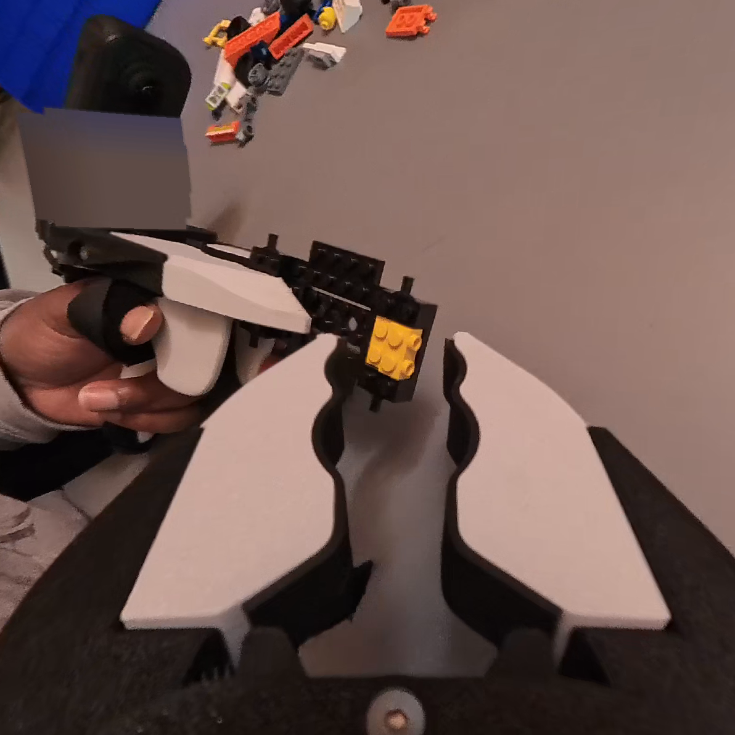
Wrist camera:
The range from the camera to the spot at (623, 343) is 6.6 in.
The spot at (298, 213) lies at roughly 11.5 in from the camera.
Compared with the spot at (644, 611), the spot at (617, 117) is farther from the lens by 5.2 in.
